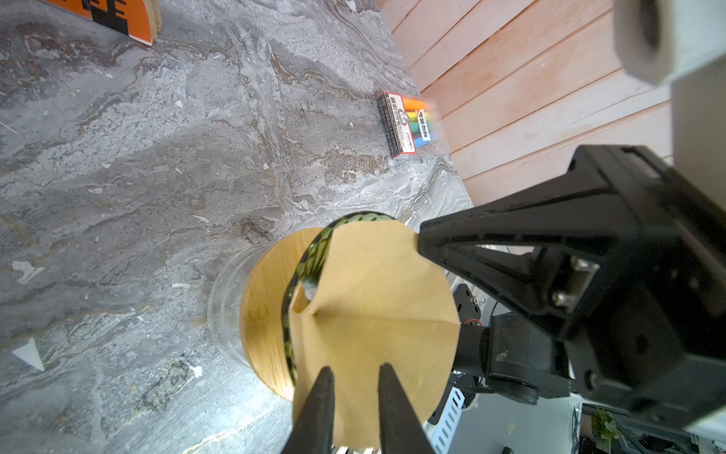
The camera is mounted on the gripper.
1. am i right that the spot at column 276, row 148 is further from camera than the spot at column 527, row 174
No.
2. Measure how far the spot at column 276, row 148 and the spot at column 522, row 379 are from each other. Use centimetres. Number only.
36.0
3. Need to know how much deeper the spot at column 411, row 95 is than the spot at column 177, row 176. Use centimetres. Number only.
23.3
